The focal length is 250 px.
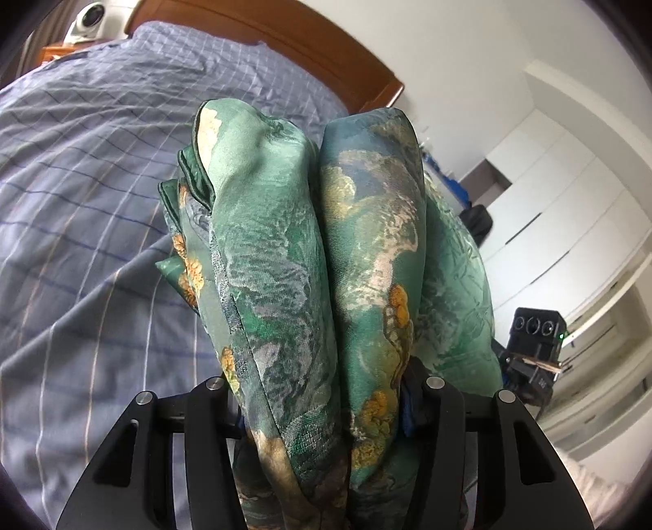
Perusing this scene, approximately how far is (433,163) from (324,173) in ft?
7.825

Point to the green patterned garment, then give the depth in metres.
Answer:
(326, 285), 0.080 metres

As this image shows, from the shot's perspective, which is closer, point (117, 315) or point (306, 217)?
point (306, 217)

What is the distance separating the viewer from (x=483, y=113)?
1.685 metres

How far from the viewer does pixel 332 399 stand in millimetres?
71

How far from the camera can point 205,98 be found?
19.73 inches

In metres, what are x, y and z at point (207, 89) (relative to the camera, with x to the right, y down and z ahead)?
(-0.353, -0.548, 0.557)

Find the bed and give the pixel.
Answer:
(89, 203)

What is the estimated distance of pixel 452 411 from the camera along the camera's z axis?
0.063 meters

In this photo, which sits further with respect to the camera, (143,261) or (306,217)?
(143,261)

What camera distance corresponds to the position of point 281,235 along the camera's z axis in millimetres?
73

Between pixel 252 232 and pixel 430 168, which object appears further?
pixel 430 168

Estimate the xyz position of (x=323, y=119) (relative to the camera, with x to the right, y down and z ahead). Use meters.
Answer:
(0.000, -0.749, 1.097)

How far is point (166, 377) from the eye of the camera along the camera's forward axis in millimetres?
158

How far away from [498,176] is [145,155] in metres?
2.881

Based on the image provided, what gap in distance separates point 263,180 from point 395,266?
0.170 feet

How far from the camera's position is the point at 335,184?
0.289ft

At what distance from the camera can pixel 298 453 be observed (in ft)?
0.199

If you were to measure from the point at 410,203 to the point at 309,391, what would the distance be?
7.3cm
